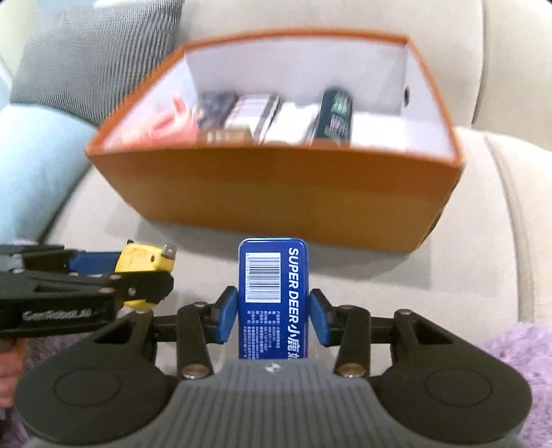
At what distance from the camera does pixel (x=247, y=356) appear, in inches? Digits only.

4.4

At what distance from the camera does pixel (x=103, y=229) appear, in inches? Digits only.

10.3

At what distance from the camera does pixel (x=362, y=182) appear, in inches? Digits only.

5.5

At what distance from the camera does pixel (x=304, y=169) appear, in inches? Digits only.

5.6

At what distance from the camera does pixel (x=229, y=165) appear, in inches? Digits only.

6.0

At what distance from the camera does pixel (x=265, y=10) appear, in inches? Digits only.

11.2

